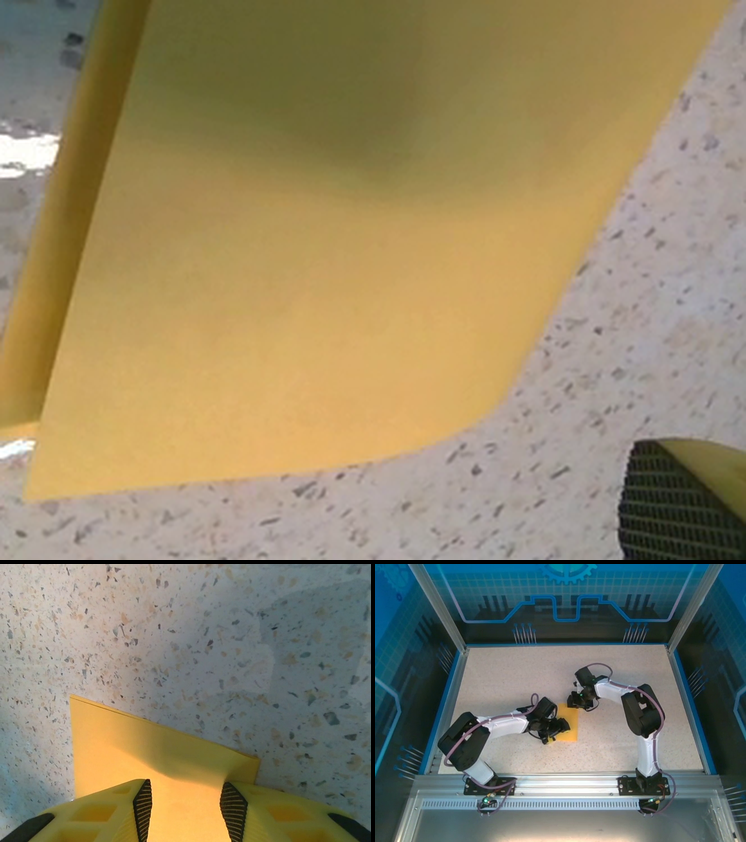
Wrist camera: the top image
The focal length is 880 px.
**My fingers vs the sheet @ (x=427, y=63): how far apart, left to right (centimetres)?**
right 1.5

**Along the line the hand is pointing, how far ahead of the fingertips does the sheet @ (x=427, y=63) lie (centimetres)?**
3.2

